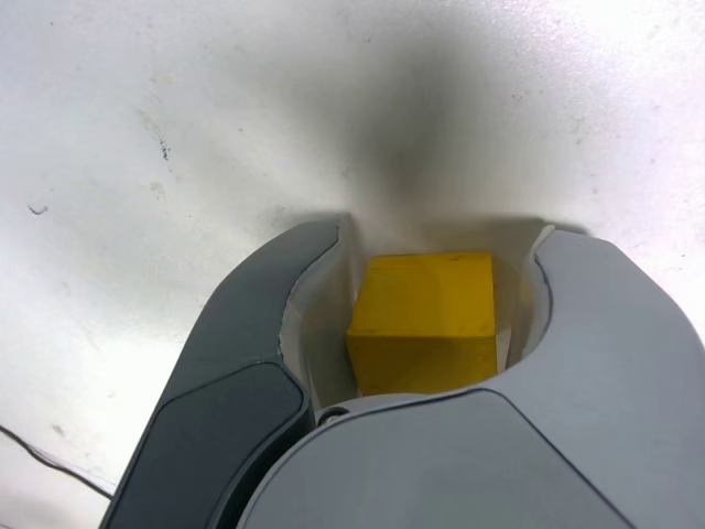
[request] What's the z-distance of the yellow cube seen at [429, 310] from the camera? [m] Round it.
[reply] 0.12 m or so.
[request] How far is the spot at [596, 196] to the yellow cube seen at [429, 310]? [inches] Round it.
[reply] It's about 2 in.
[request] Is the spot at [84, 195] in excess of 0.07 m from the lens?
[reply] Yes.
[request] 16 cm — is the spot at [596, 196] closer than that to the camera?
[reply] Yes.
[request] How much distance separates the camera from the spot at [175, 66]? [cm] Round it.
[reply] The camera is 13 cm from the spot at [175, 66].
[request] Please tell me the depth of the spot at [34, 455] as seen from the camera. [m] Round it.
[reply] Somewhere near 0.34 m.
